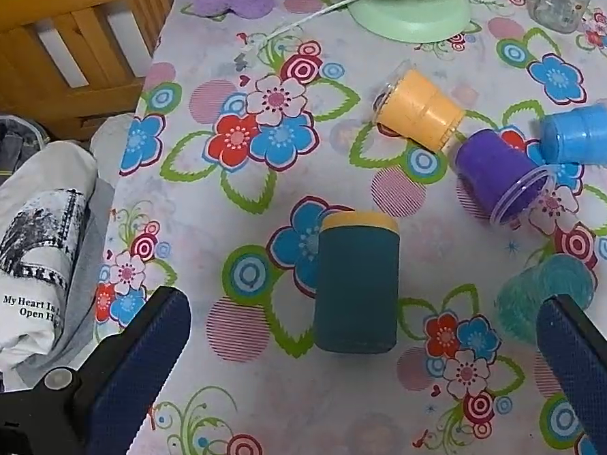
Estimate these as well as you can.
If the orange cup at (x=415, y=109) marks the destination, how far should the purple cup at (x=498, y=173) travel left/right, up/down and forward/back as the camera sees it?
1. 7cm left; 6cm down; 4cm forward
2. 7cm left; 6cm up; 4cm forward
3. 7cm right; 6cm up; 4cm forward
4. 7cm right; 6cm down; 4cm forward
2
The orange cup at (x=415, y=109) is the target. Which way does the blue cup at (x=585, y=133) have to move in the image to reach it, right or left?
1. left
2. right
1
From what you can see, is the orange cup at (x=415, y=109) narrow enough to fit between fingers opened to 10cm?
1. No
2. Yes
2
